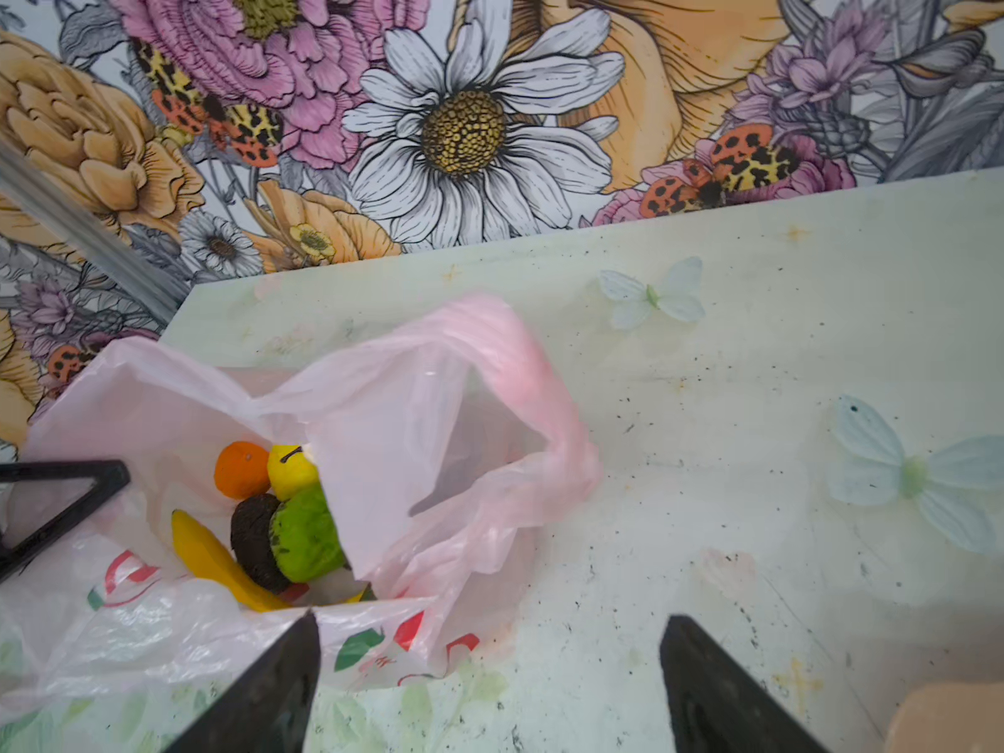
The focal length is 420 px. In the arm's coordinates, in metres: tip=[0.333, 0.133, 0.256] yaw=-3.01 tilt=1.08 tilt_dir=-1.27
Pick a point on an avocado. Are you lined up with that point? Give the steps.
Avocado: at (307, 534)
Going straight down, the gripper lands at: (599, 680)
Gap right in the image ≈ -0.212 m
Gap up in the image ≈ 0.091 m
Image right, in the arm's axes = (cos(yaw), sin(yaw)) = (cos(-3.01), sin(-3.01)) = (-0.991, -0.131)
Image up, in the arm's axes = (-sin(yaw), cos(yaw)) = (0.131, -0.991)
Move = gap right × image right + gap up × image up = -0.212 × (-0.991, -0.131) + 0.091 × (0.131, -0.991) = (0.222, -0.062) m
Target = tip + move = (0.333, 0.133) + (0.222, -0.062) = (0.555, 0.071) m
Length of the move = √(0.222² + (-0.062)²) = 0.230 m
Lined up (within 0.02 m)? 0.230 ≥ 0.02, so no
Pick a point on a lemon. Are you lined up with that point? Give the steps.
Lemon: at (290, 471)
Going straight down, the gripper lands at: (599, 680)
Gap right in the image ≈ -0.249 m
Gap up in the image ≈ 0.147 m
Image right, in the arm's axes = (cos(yaw), sin(yaw)) = (cos(-3.01), sin(-3.01)) = (-0.991, -0.131)
Image up, in the arm's axes = (-sin(yaw), cos(yaw)) = (0.131, -0.991)
Move = gap right × image right + gap up × image up = -0.249 × (-0.991, -0.131) + 0.147 × (0.131, -0.991) = (0.266, -0.113) m
Target = tip + move = (0.333, 0.133) + (0.266, -0.113) = (0.599, 0.020) m
Length of the move = √(0.266² + (-0.113)²) = 0.289 m
Lined up (within 0.02 m)? 0.289 ≥ 0.02, so no
